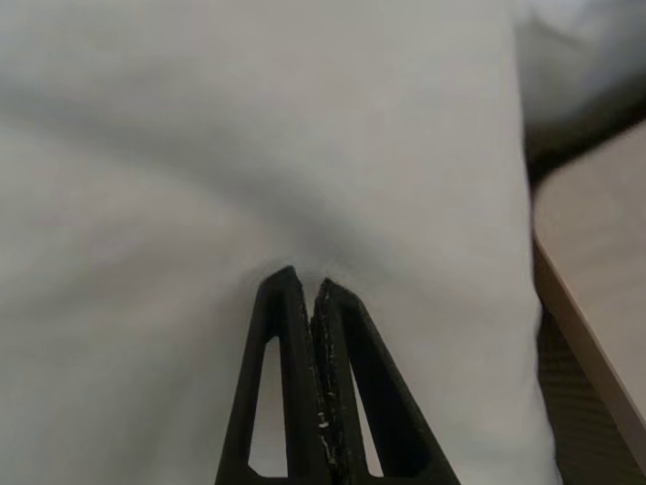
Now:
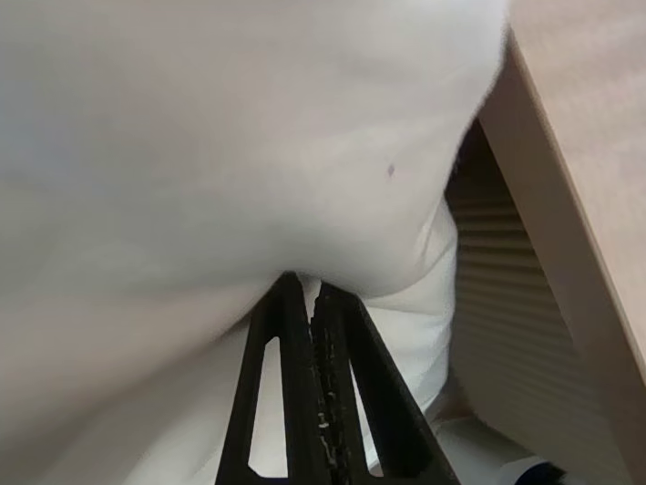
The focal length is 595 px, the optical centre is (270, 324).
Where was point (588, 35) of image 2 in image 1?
[598, 237]
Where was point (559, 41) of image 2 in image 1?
[581, 241]
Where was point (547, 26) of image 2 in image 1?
[573, 234]
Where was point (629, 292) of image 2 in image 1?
[644, 382]
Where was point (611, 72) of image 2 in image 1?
[616, 256]
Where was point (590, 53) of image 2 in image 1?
[601, 246]
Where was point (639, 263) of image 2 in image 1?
out of view
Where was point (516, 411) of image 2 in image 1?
out of view
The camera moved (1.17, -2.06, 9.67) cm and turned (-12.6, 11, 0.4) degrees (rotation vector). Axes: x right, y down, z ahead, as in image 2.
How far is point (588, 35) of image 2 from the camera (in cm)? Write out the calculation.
Match in image 1: (598, 237)
Lens distortion: small
Without the rotation = (598, 237) rotated by (12.6, -11, -0.4) degrees = (474, 108)
Parallax in x = 474 − 588 = -114 px
Pixels from centre = 474 − 270 = 204 px
Depth = (focal length × move right − pixels from centre × move ahead) ÷ parallax = (595 × 1.17 − 204 × 9.67) ÷ (-114) = (696.15 − 1972.68) ÷ (-114) = -1276.53 ÷ (-114) = 11.2 cm
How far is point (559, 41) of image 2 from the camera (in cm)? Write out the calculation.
Match in image 1: (581, 241)
Lens distortion: small
Without the rotation = (581, 241) rotated by (12.6, -11, -0.4) degrees = (459, 111)
Parallax in x = 459 − 559 = -100 px
Pixels from centre = 459 − 270 = 189 px
Depth = (focal length × move right − pixels from centre × move ahead) ÷ parallax = (595 × 1.17 − 189 × 9.67) ÷ (-100) = (696.15 − 1827.63) ÷ (-100) = -1131.48 ÷ (-100) = 11.3 cm
